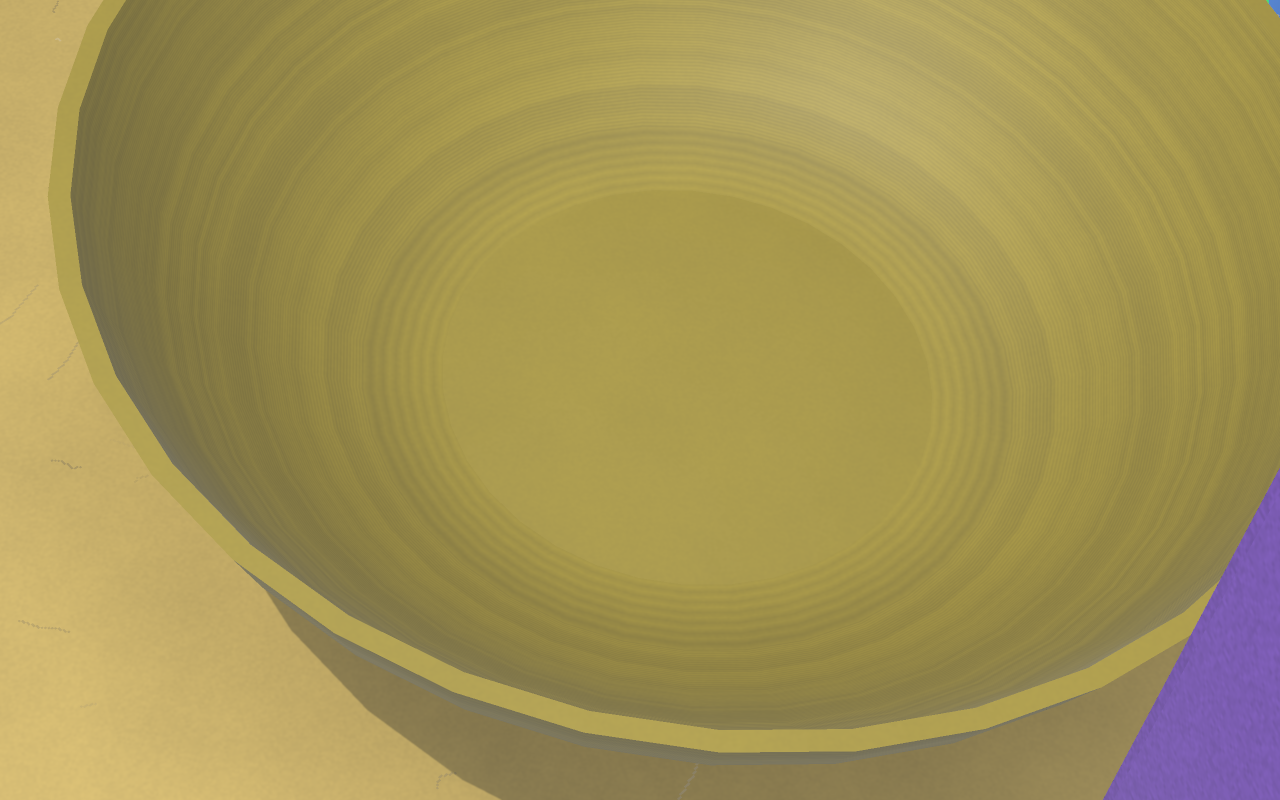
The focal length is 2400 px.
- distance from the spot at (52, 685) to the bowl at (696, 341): 11 cm
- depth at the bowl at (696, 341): 39 cm
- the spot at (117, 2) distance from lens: 35 cm
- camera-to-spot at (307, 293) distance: 37 cm
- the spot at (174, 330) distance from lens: 34 cm
